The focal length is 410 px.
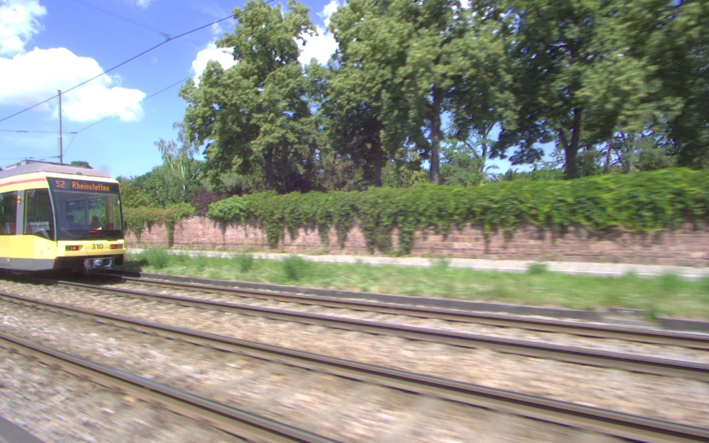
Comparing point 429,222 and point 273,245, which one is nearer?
point 429,222

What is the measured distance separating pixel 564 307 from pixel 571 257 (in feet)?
25.9

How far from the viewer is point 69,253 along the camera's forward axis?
11.2m

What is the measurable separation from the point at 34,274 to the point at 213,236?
36.1 feet

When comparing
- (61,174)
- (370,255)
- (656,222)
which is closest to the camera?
(61,174)

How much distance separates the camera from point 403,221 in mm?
16955

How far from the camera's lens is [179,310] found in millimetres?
7791

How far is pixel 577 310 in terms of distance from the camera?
663 cm

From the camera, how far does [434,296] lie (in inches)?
316

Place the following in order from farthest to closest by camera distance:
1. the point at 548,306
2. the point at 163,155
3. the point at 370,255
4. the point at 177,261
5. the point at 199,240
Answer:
the point at 163,155, the point at 199,240, the point at 370,255, the point at 177,261, the point at 548,306

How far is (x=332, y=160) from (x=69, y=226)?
25.5 m

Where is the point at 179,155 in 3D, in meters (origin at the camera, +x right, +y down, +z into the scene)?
(-21.75, -7.93, 51.36)

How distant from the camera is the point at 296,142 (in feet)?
76.9

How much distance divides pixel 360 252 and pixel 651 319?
1265 centimetres

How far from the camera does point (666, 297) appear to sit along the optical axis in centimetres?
702

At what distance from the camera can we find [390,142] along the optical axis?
19.3 metres

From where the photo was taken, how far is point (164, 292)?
1038 cm

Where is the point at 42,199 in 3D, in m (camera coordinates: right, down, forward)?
(-12.80, -0.85, 17.02)

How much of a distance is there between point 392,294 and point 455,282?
56.4 inches

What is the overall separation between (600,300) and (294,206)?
584 inches

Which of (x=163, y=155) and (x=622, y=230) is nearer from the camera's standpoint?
(x=622, y=230)

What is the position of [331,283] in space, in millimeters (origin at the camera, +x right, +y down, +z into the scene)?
(-529, 1411, 9675)

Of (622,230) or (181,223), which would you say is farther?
(181,223)
